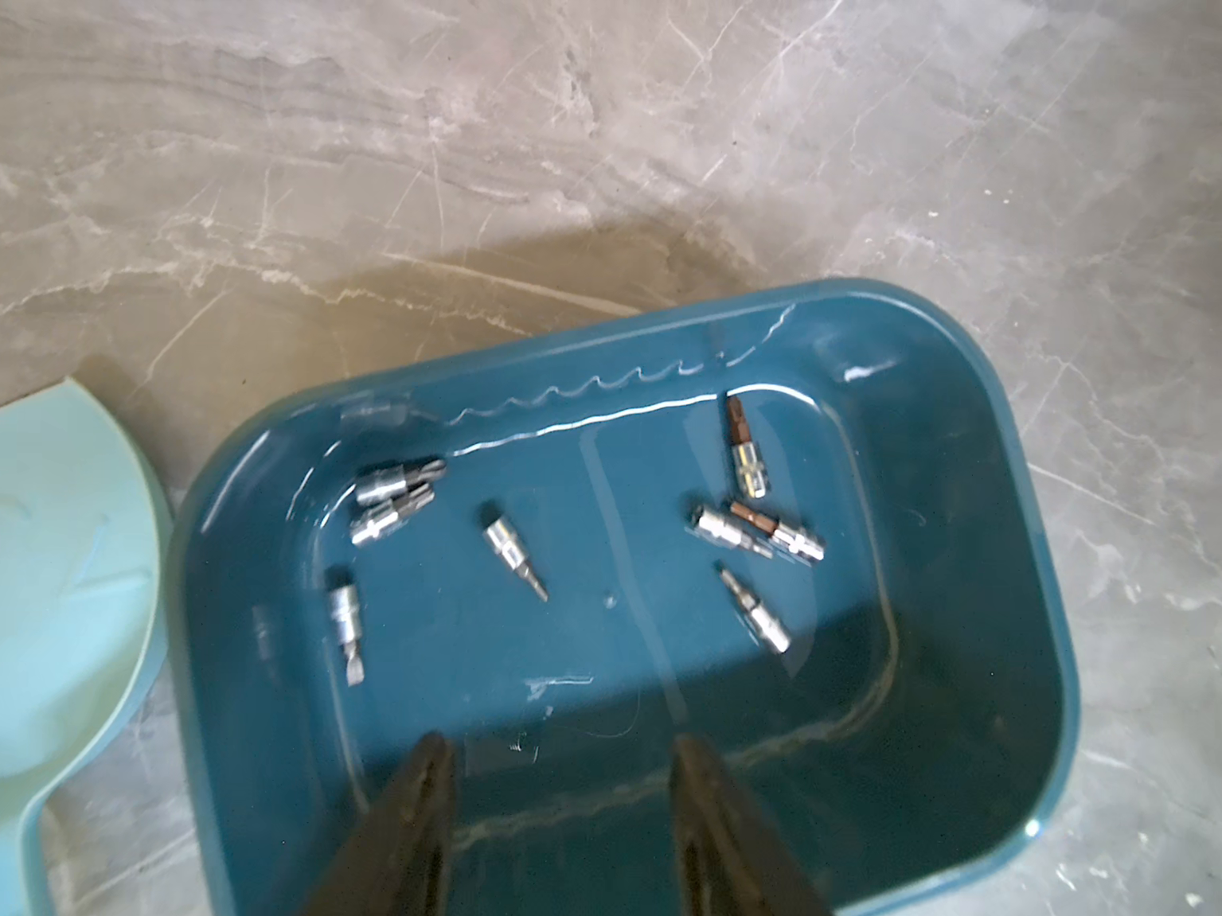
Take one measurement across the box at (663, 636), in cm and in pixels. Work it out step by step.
True span ~ 24.7 cm
Edges: (181, 729), (1051, 563)
Apparent span = sqrt((1051 - 181)**2 + (729 - 563)**2) = 886 px
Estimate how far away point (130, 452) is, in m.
0.19
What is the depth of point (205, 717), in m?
0.14
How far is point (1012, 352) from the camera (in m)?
0.24
